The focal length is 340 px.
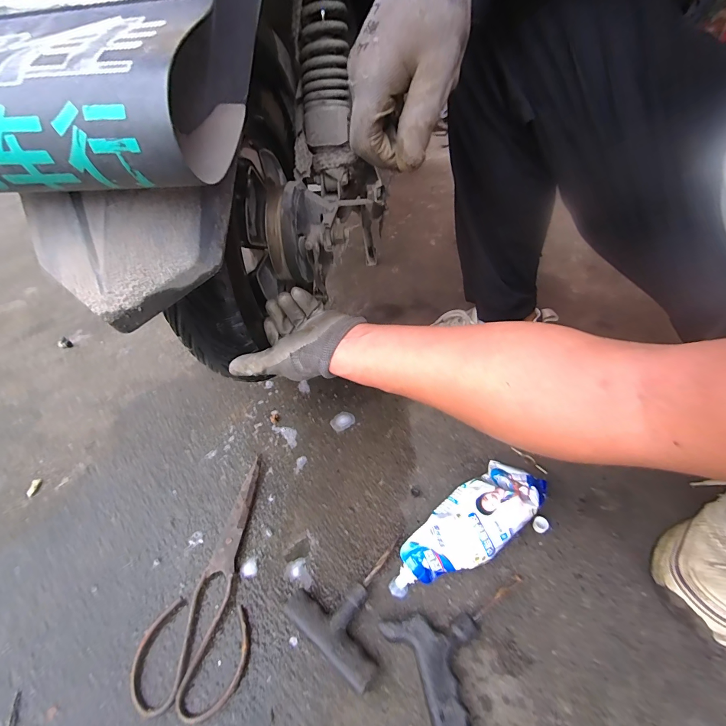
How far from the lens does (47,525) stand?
1.444 feet

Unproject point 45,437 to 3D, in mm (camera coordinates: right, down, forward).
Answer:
(-507, 119, 545)

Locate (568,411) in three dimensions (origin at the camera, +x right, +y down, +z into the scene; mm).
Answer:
(123, 29, 205)

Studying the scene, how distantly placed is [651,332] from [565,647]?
51.9cm

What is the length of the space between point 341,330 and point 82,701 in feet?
1.364

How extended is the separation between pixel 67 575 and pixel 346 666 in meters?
0.339

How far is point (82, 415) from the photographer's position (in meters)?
0.570

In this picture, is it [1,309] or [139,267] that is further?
[1,309]

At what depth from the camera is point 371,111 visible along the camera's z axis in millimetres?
243

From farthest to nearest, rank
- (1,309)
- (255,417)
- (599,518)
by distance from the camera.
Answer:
(1,309)
(255,417)
(599,518)

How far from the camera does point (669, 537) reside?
35.8 centimetres

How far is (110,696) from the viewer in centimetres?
31.4

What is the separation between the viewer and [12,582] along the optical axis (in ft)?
1.286

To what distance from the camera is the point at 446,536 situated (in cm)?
34.7

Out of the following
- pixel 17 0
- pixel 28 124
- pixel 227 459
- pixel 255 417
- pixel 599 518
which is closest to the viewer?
pixel 28 124

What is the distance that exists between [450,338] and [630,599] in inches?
12.77

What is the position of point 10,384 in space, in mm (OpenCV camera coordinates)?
(-668, 41, 647)

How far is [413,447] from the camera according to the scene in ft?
1.567

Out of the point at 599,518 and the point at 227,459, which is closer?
the point at 599,518

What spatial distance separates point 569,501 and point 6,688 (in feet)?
1.994

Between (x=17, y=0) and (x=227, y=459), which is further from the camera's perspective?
(x=227, y=459)

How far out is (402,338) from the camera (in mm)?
295

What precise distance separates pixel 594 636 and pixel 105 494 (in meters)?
0.586
